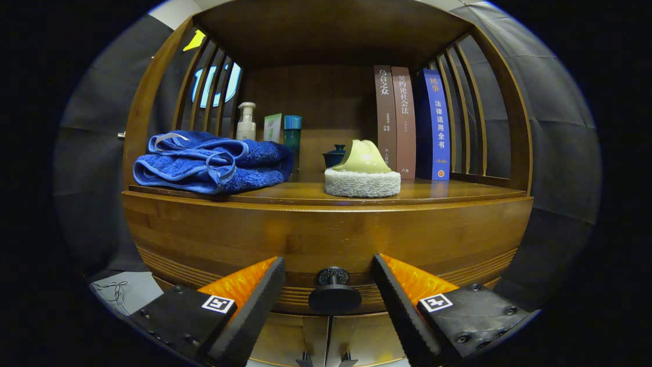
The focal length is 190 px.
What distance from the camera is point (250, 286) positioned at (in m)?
0.091

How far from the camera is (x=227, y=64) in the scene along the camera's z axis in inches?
13.85

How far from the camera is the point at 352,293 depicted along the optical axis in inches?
4.03

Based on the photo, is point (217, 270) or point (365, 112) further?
point (365, 112)

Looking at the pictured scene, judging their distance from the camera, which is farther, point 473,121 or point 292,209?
point 473,121

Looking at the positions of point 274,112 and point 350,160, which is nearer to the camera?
point 350,160

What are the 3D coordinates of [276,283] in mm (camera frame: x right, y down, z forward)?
(-35, 78, 110)

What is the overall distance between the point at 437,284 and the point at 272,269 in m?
0.105

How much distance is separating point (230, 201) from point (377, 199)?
0.393 ft

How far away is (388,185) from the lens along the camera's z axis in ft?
0.513

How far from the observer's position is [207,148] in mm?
176

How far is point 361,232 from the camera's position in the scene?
0.132 metres

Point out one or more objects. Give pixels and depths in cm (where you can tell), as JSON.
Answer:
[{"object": "folded blue towel", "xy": [209, 163]}, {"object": "shelf", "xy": [323, 197], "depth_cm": 14.9}, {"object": "dark round drawer knob", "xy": [334, 291], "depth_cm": 10.2}]

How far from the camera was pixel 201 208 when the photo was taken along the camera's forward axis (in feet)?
0.423

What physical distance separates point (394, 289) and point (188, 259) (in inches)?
7.18

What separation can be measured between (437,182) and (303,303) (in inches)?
10.72

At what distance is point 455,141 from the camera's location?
1.081 ft

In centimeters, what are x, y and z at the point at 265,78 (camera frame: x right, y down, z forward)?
(-17.8, -35.2, 45.5)
